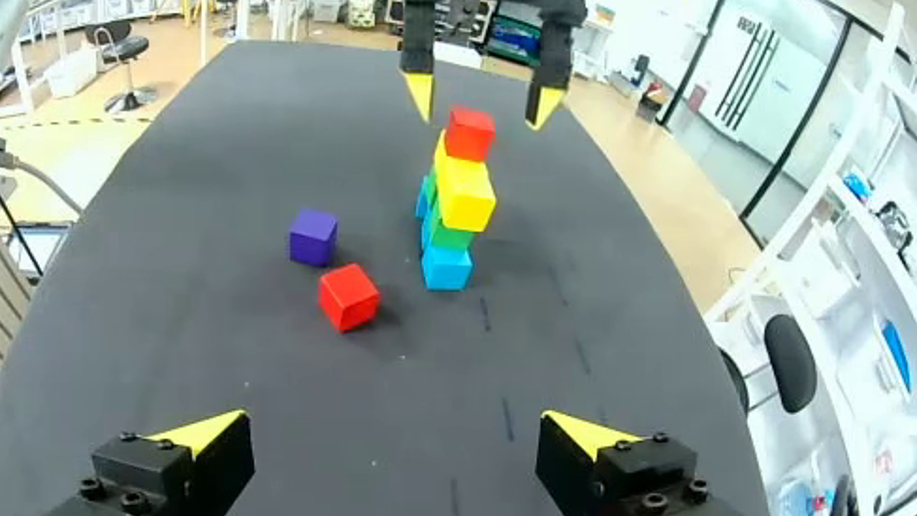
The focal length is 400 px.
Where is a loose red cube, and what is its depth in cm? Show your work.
Pixel: (345, 298)
Edge pixels: (332, 269), (365, 324)
Size in pixels = √((365 - 332)² + (324 - 269)²) = 64 px
Real size ≈ 4.5 cm
Depth = focal length · real size / size in pixels = 400 · 4.5 / 64 = 28.1 cm
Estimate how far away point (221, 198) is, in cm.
33.9
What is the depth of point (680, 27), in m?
3.106
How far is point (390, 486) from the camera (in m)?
0.212
